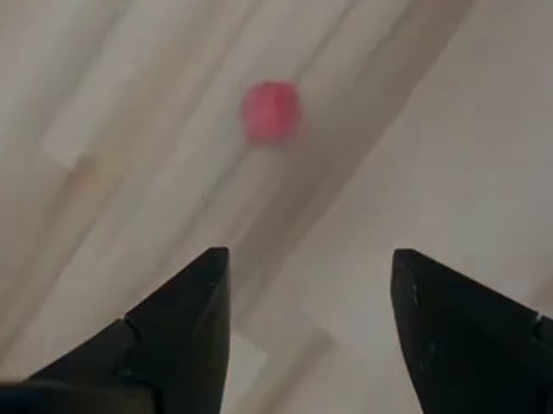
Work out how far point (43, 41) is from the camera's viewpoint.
27.7 centimeters
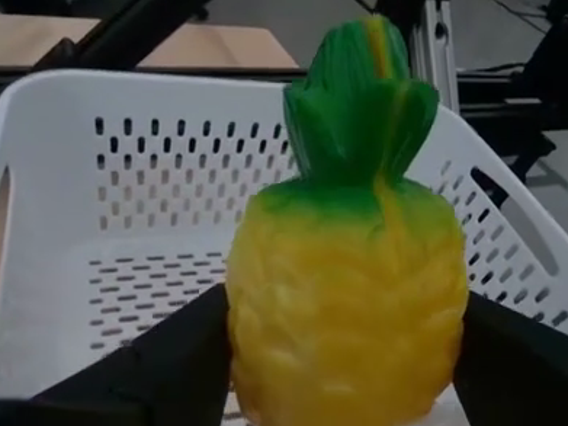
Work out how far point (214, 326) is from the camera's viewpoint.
8.4 centimeters
